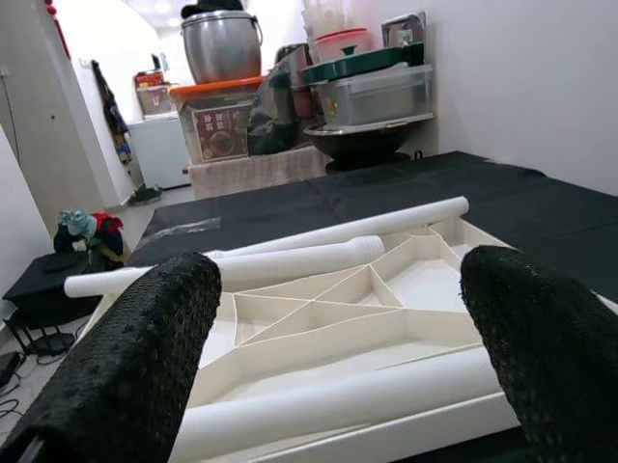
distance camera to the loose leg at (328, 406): 0.246 m.
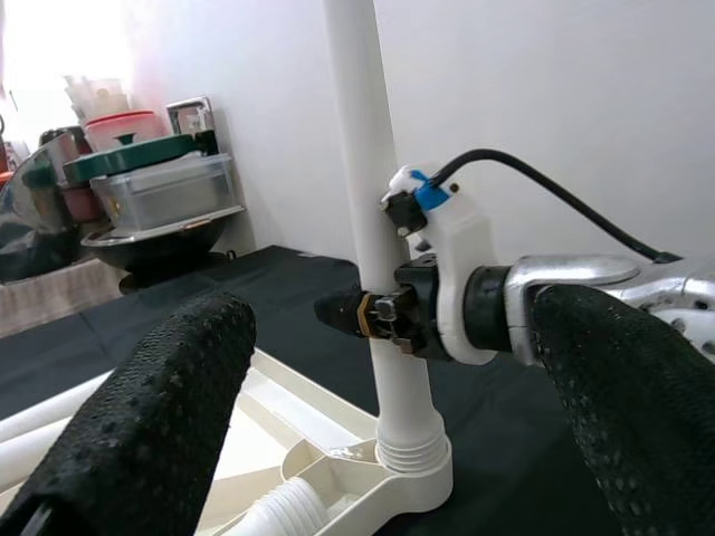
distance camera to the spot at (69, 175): 1.040 m.
